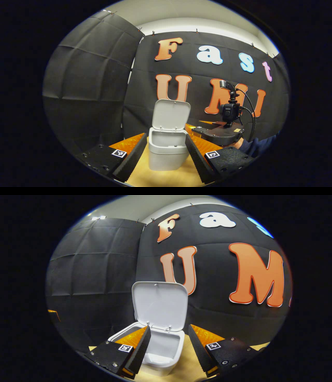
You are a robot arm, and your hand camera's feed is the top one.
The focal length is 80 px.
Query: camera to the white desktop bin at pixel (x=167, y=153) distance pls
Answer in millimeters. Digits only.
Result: 264
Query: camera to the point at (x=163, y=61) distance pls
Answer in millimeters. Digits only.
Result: 746
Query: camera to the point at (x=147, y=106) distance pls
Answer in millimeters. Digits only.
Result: 748
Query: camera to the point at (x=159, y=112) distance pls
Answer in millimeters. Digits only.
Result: 439
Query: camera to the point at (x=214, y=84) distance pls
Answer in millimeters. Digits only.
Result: 575
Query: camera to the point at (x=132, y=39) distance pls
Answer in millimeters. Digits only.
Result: 670
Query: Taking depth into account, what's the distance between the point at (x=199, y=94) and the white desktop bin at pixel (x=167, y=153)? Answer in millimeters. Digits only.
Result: 524
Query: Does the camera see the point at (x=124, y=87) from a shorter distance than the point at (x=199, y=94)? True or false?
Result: False.
